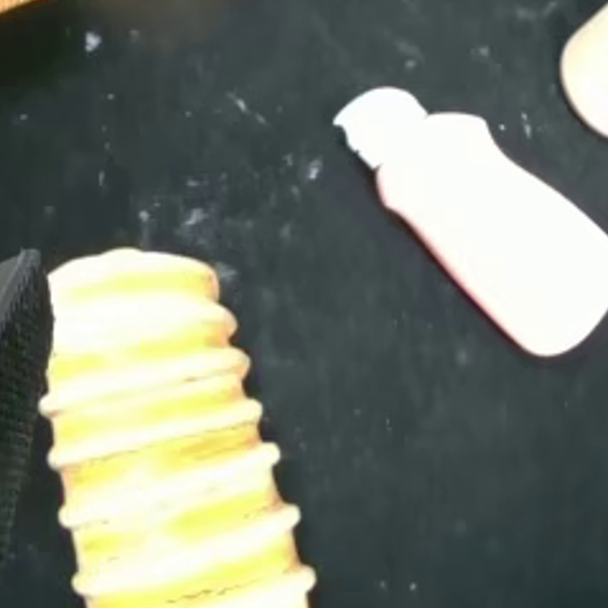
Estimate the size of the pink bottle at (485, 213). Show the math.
Physical span: about 11.6 cm
Endpoints: (367, 95), (597, 325)
Span in the image = sqrt((597 - 367)^2 + (325 - 95)^2) = 325 px
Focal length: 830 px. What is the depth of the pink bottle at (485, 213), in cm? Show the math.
Distance from the camera = focal length * physical span / span in the image = 830 * 11.6 / 325 = 29.6 cm
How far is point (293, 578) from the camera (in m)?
0.224
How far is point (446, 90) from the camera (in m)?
0.334
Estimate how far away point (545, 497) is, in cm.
29.6
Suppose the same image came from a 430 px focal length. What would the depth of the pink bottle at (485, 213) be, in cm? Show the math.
Distance from the camera = focal length * physical span / span in the image = 430 * 11.6 / 325 = 15.3 cm
